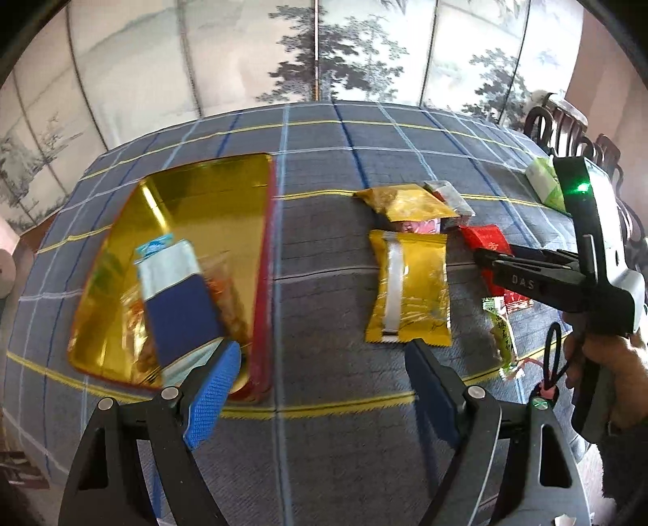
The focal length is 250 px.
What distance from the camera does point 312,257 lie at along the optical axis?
227 mm

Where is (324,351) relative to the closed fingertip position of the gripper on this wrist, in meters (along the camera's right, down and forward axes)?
(0.002, 0.021, 0.048)

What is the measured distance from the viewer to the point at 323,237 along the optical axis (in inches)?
9.43

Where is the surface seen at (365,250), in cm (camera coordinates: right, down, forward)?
(4.0, -2.3, 23.0)

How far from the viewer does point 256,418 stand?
15.2 centimetres

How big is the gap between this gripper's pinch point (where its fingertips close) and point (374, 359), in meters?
0.064

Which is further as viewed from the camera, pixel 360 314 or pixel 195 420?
pixel 360 314

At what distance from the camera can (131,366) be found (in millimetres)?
149

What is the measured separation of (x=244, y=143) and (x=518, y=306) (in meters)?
0.438

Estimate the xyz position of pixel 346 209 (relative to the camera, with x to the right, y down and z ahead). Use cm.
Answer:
(2.5, -7.1, 26.1)

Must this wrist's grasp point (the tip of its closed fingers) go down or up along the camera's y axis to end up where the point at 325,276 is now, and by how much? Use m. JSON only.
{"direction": "up", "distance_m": 0.034}

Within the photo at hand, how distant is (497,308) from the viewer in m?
0.182

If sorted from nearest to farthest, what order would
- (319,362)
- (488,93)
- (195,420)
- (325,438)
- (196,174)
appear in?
(195,420), (325,438), (319,362), (196,174), (488,93)

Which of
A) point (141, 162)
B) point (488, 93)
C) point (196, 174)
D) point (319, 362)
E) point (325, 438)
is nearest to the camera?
point (325, 438)

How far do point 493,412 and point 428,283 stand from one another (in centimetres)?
14.3

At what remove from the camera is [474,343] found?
0.588ft

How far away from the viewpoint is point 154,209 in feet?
0.858

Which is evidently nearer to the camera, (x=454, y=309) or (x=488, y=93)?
(x=454, y=309)

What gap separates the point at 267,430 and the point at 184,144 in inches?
18.79

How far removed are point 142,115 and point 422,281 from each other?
119.5 cm

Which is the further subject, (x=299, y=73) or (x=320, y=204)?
(x=299, y=73)

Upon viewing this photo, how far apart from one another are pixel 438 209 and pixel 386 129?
0.269 meters

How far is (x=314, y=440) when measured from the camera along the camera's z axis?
5.57 inches

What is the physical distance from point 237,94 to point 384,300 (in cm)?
101.1

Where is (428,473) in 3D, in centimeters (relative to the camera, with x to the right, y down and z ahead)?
(7.4, 14.0, 12.3)

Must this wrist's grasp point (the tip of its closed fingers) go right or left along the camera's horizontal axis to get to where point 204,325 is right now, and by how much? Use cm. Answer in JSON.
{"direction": "left", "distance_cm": 7.8}

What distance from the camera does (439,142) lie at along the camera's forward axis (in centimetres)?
37.0
